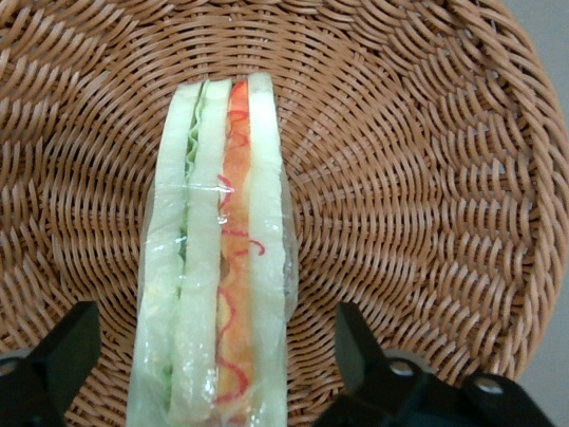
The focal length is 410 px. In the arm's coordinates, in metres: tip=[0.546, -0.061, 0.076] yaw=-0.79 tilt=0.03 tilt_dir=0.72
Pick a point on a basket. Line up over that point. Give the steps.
Basket: pixel (428, 160)
Where the gripper would land: (220, 310)
Offset right in the picture ≈ 0.107 m
Offset up in the picture ≈ 0.053 m
Picture right, in the arm's axes = (cos(yaw), sin(yaw)) = (cos(-0.79), sin(-0.79)) = (0.704, -0.710)
Picture up, in the arm's axes = (-sin(yaw), cos(yaw)) = (0.710, 0.704)
Move = offset right × picture right + offset up × picture up = 0.107 × (0.704, -0.710) + 0.053 × (0.710, 0.704) = (0.113, -0.039) m
Target = tip + move = (0.546, -0.061) + (0.113, -0.039) = (0.659, -0.100) m
Length of the move = √(0.113² + (-0.039)²) = 0.120 m
Lined up before moving (within 0.02 m)? 0.120 ≥ 0.02, so no
